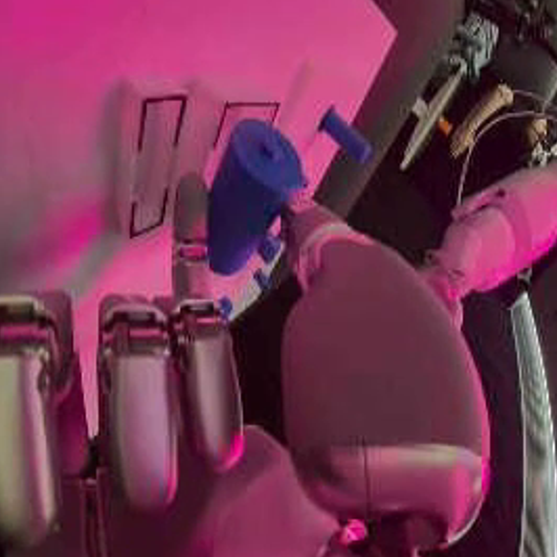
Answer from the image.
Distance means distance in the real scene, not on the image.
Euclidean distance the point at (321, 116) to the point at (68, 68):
7.8 inches.
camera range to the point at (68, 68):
2.4 inches.
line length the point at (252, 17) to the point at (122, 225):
3.9 inches.
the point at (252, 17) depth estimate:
4.2 inches.
